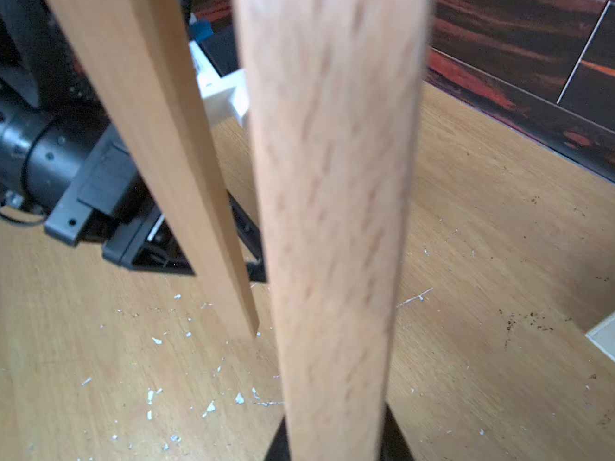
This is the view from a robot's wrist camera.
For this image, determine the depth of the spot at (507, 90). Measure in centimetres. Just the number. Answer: 45.4
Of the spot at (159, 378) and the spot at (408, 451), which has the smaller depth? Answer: spot at (408, 451)
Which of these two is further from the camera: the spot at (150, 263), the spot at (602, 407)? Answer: spot at (602, 407)
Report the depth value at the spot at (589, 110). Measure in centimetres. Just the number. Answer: 37.5
